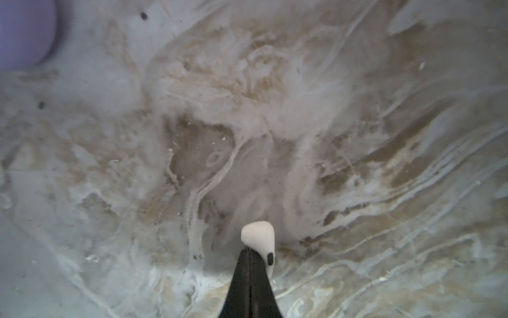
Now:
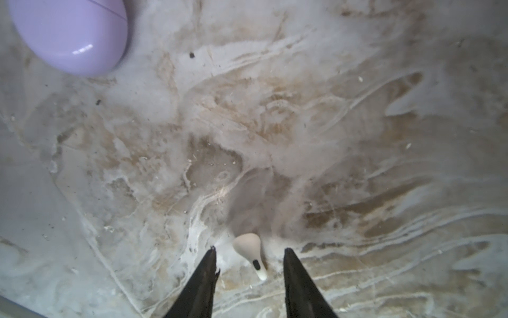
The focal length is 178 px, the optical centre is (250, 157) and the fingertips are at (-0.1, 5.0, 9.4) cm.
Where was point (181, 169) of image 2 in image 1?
[163, 163]
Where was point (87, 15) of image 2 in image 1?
out of view
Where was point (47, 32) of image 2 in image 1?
out of view
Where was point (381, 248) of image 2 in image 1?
[412, 196]
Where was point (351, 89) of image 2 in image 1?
[344, 13]
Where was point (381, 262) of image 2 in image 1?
[415, 212]
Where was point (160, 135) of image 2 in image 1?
[127, 128]
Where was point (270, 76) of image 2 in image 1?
[244, 19]
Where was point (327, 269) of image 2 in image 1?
[356, 237]
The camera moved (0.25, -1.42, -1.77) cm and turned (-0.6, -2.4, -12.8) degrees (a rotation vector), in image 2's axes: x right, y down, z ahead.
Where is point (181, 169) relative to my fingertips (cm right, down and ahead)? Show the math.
Match in image 1: (163, 163)
Lens distortion: small
With the camera's turn undone = (163, 163) rotated by (0.6, 2.4, 12.8) degrees = (173, 143)
Parallax in y = 143 − 169 = -26 px
Pixels from centre = 143 − 157 = -14 px
Depth = (focal length × move down − pixels from centre × move ahead) / parallax = (178 × (-1.42) − (-14) × (-1.77)) / (-26) = (-252.76 − 24.78) / (-26) = -277.54 / (-26) = 10.7 cm
Right of the camera = (x − centre x) × depth / focal length = (181 − 250) × 10.7 / 178 = -4.1 cm
Down from the camera = (y − centre y) × depth / focal length = (169 − 157) × 10.7 / 178 = 0.7 cm
From the fingertips = (right, down, depth) − fingertips = (-4.1, 0.7, 10.7) − (-0.1, 5.0, 9.4) = (-4.0, -4.3, 1.3) cm
Between the fingers? no
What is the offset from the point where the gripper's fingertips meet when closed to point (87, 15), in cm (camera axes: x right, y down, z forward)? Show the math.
Match in image 1: out of view, so can't triangulate
Depth by eye ≈ 7.6 cm
Right of the camera ≈ -7.0 cm
Down from the camera ≈ -5.7 cm
From the fingertips = (right, down, depth) − fingertips = (-7.0, -5.7, 7.6) − (-0.1, 5.0, 9.4) = (-6.9, -10.7, -1.8) cm
Between the fingers? no
